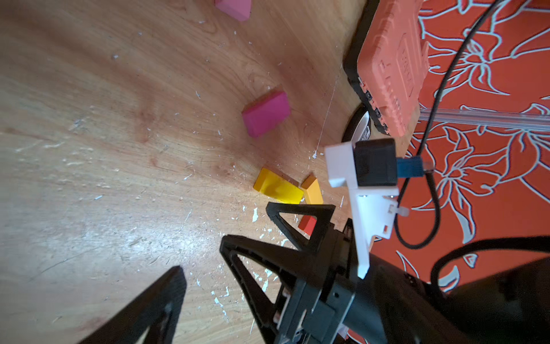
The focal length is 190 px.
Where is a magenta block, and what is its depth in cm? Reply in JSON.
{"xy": [262, 117], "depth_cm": 22.1}
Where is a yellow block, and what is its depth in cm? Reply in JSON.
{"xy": [270, 184], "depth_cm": 25.8}
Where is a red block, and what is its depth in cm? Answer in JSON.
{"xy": [308, 221], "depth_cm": 34.1}
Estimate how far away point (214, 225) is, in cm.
22.7
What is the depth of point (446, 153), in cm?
71.6
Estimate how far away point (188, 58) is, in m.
0.169
